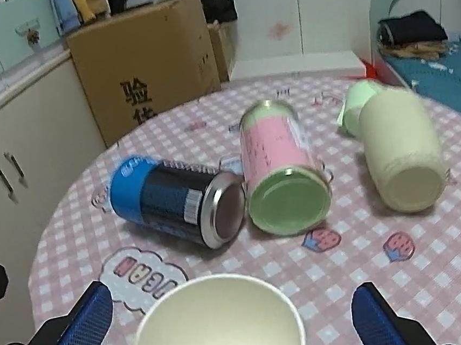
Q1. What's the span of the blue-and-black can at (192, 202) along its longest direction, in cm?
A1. 12.4 cm

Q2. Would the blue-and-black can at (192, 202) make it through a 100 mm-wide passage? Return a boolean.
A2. True

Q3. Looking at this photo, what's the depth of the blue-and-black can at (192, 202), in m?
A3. 0.251 m

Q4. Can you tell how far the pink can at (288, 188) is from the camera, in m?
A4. 0.249 m

